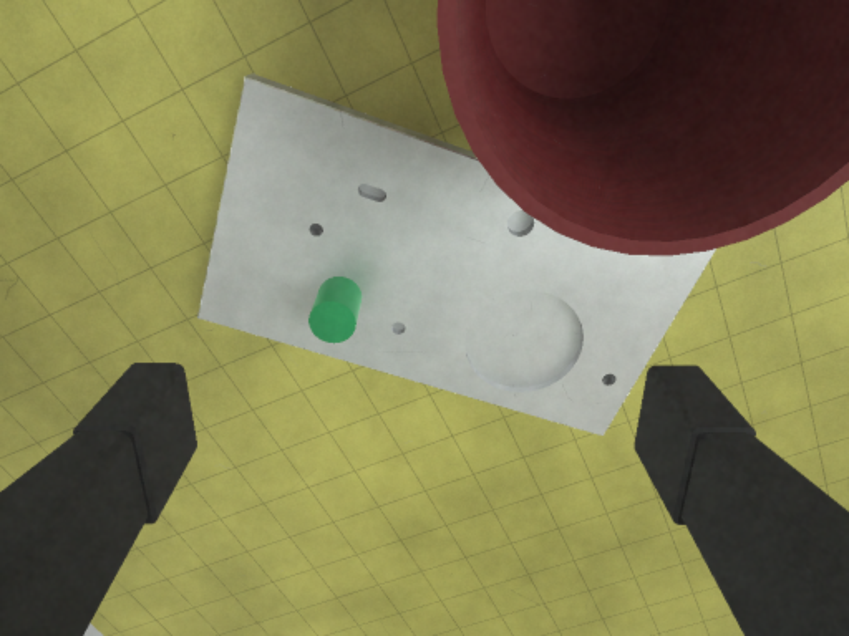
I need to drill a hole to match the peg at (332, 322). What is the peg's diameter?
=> 0.6 in
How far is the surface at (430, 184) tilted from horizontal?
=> 0°
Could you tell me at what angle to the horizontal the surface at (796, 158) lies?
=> 82°
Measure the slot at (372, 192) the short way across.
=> 0.2 in
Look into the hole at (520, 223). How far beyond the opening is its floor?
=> 0.2 in
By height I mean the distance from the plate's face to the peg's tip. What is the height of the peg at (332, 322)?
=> 0.8 in
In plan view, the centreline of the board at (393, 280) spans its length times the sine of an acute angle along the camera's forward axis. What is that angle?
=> 19°
